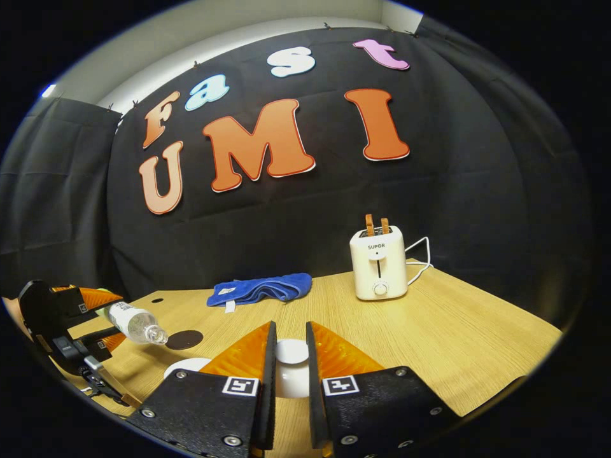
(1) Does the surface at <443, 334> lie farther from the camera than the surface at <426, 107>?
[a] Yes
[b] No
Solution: [b]
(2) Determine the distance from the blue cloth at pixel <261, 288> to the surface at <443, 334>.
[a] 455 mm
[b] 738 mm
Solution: [a]
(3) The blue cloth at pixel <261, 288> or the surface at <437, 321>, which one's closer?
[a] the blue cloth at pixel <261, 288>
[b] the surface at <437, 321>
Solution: [b]
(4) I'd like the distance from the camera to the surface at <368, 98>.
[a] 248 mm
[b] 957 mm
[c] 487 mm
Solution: [c]
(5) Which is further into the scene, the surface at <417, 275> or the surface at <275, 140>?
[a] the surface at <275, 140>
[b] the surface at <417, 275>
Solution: [a]
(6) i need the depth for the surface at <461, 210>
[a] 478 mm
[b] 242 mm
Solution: [a]
